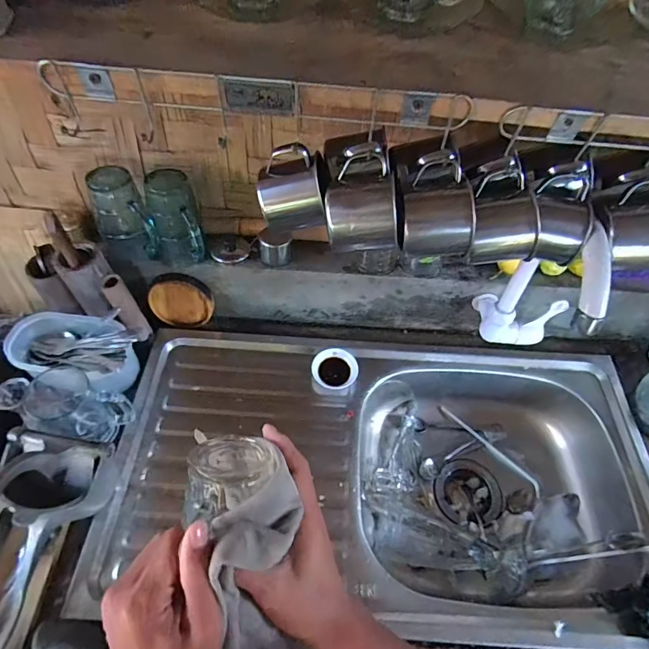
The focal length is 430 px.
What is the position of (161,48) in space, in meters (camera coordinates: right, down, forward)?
(-0.142, -0.241, 0.378)

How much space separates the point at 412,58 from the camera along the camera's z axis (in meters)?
0.387

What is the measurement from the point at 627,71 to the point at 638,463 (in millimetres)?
509

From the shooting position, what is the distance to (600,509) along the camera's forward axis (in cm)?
65.6

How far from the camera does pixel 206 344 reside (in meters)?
0.722

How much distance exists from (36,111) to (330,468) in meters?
0.621

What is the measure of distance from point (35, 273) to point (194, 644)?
1.734ft

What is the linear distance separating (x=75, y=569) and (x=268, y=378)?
0.339 m

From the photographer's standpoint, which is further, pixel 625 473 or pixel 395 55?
pixel 625 473

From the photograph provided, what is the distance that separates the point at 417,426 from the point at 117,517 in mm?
473

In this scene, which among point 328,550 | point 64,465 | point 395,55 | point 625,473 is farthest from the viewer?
point 625,473

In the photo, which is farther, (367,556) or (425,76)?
(367,556)

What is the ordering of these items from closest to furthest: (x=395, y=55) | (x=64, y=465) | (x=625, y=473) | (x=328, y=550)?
(x=328, y=550) < (x=395, y=55) < (x=64, y=465) < (x=625, y=473)

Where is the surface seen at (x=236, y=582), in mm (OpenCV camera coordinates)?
(-61, 180, 302)

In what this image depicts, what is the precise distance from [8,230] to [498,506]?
911mm

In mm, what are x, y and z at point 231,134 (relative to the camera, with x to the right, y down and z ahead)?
(-128, -264, 600)

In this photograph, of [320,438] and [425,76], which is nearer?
[425,76]

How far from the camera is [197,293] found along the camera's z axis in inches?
27.02

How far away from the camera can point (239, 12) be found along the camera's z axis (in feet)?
1.310

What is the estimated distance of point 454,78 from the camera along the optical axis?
37.7 cm

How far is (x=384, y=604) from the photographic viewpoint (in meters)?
0.508

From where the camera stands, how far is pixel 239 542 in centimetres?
28.8

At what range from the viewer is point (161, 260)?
0.652 metres
